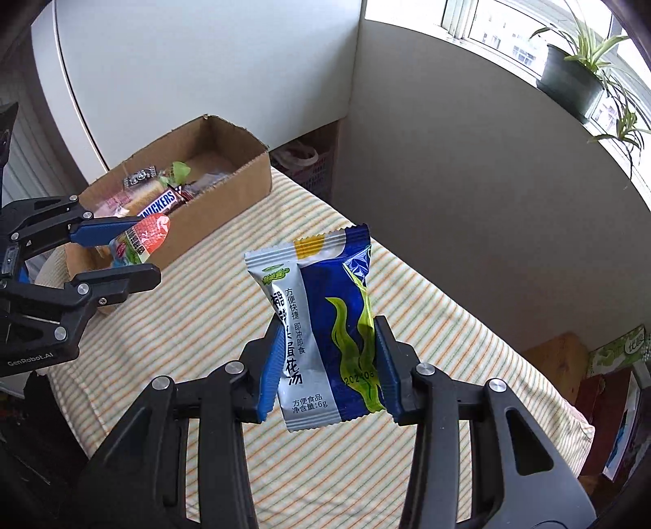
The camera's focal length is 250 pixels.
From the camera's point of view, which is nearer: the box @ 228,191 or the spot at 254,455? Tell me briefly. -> The spot at 254,455 is closest.
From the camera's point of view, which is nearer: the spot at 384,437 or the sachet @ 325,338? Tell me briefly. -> The sachet @ 325,338 is closest.
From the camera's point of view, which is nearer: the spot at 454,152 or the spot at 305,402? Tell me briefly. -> The spot at 305,402 is closest.
